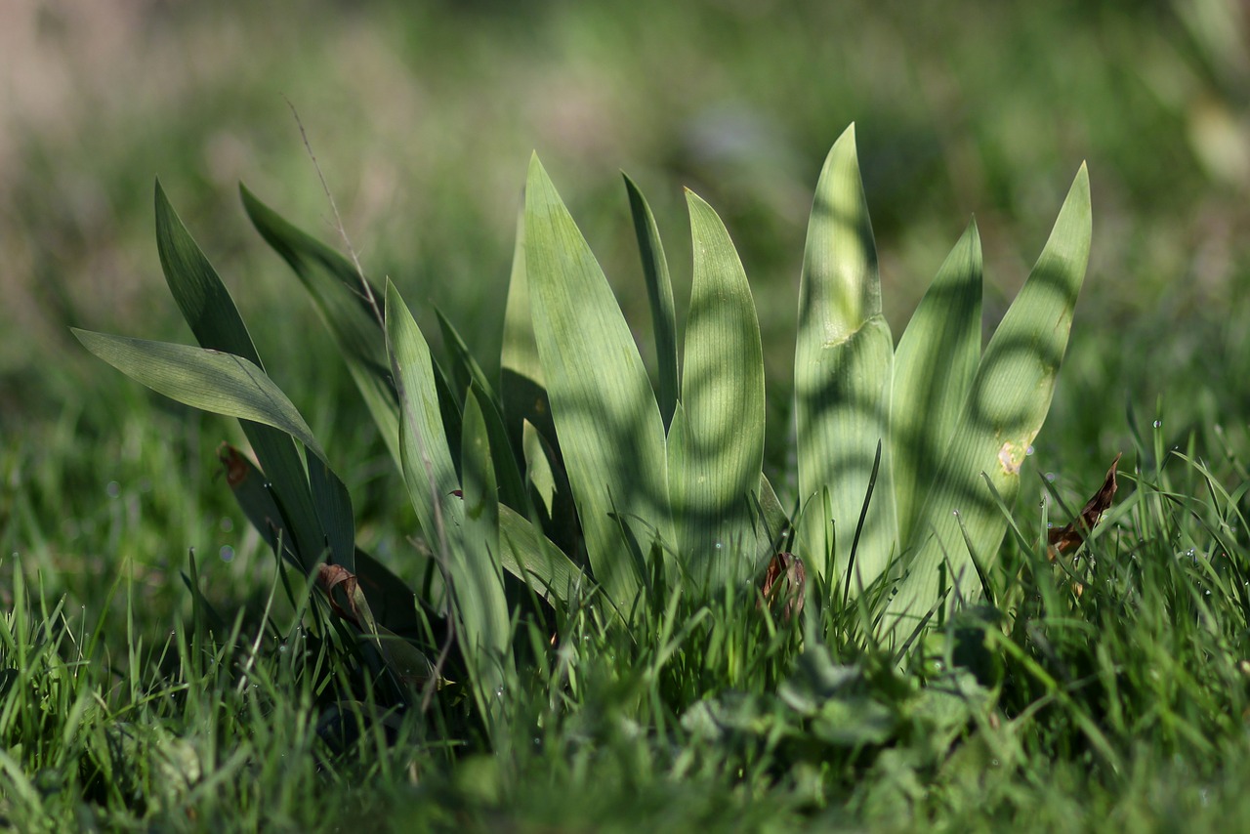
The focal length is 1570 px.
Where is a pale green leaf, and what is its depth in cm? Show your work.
Location: (999, 420)
Endpoints: (905, 630), (1085, 173)
Apparent size = sqrt((1085 - 905)^2 + (630 - 173)^2) = 491 px
Real size: about 15.5 cm
Depth = focal length * real size / apparent size = 1570 * 15.5 / 491 = 49.6 cm
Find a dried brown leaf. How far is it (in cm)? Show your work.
Location: (1084, 518)
Endpoints: (1050, 559), (1119, 455)
Apparent size = sqrt((1119 - 1050)^2 + (559 - 455)^2) = 125 px
Real size: about 4.0 cm
Depth = focal length * real size / apparent size = 1570 * 4.0 / 125 = 50.2 cm
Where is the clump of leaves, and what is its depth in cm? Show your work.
Location: (638, 437)
Endpoints: (98, 354), (1043, 414)
Apparent size = sqrt((1043 - 98)^2 + (414 - 354)^2) = 947 px
Real size: about 30.1 cm
Depth = focal length * real size / apparent size = 1570 * 30.1 / 947 = 49.9 cm
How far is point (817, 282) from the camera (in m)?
0.503
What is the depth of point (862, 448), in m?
0.504
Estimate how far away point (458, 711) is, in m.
0.509
